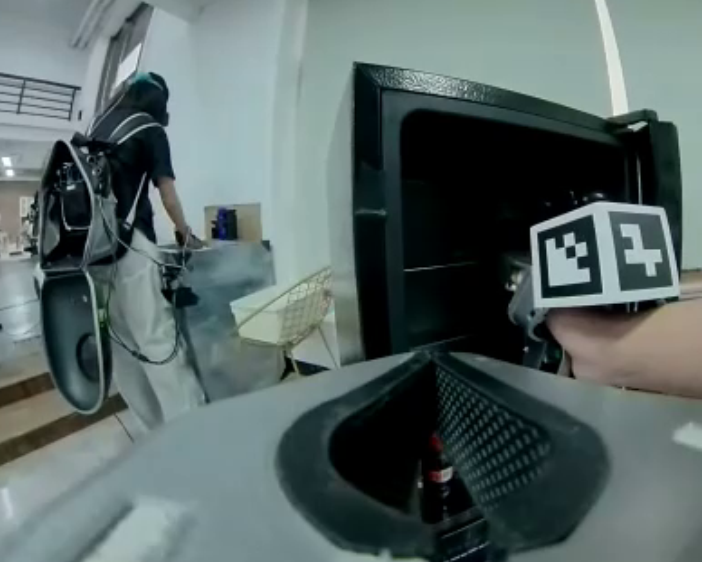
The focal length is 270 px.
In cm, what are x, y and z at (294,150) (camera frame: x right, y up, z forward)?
(-35.9, 73.4, 149.6)

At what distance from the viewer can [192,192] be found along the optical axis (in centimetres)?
176.5

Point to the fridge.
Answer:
(476, 237)

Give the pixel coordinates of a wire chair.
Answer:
(295, 306)

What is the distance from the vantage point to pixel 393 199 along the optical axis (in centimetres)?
18.1

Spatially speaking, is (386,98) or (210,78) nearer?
(386,98)

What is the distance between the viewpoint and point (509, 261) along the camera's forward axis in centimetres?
24.8

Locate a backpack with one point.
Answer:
(122,237)

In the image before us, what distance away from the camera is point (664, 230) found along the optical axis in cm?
10.9

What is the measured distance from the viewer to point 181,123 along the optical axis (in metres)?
1.741

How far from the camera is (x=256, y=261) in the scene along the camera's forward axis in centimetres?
140.1

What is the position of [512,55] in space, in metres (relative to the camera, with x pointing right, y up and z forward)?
(0.701, 1.033, 0.824)

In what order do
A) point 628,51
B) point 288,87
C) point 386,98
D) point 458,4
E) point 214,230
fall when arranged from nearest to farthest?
point 386,98 < point 628,51 < point 458,4 < point 288,87 < point 214,230

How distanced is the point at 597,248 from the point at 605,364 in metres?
0.101

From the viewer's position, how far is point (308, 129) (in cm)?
143.7

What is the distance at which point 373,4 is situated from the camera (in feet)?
3.477

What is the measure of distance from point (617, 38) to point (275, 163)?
1.872 m

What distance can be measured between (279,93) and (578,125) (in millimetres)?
1572

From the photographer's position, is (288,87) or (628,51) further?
(288,87)

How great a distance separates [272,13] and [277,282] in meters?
1.616
